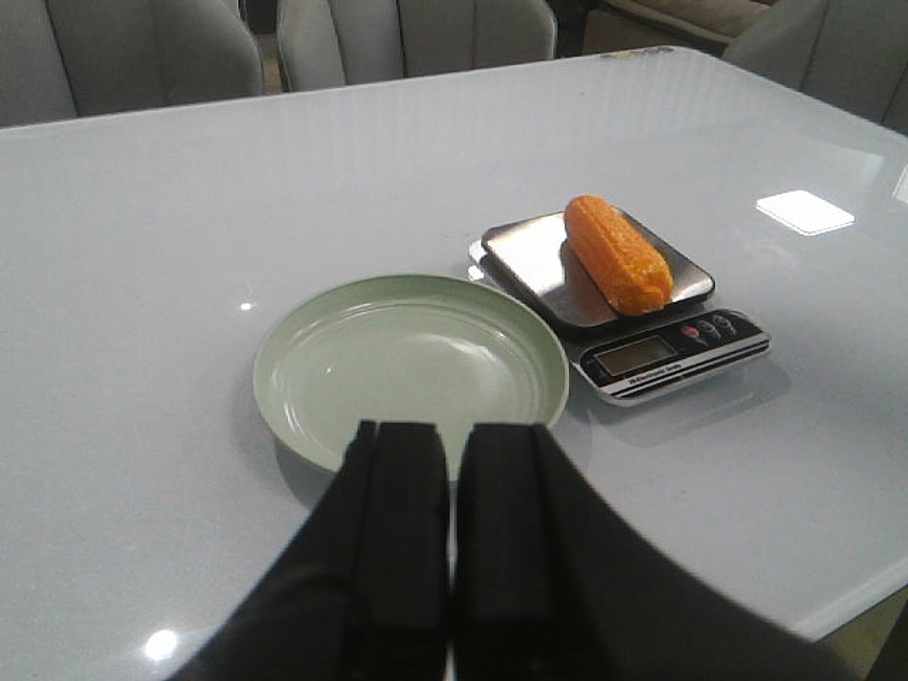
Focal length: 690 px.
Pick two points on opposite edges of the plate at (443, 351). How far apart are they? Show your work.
Actual size ≈ 19.4 cm
Edge pixels: (256, 364), (567, 385)
Size in pixels = √((567 − 256)² + (385 − 364)²) = 312 px
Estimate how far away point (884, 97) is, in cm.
103.0
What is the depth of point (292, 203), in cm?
66.0
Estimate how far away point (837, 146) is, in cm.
81.8
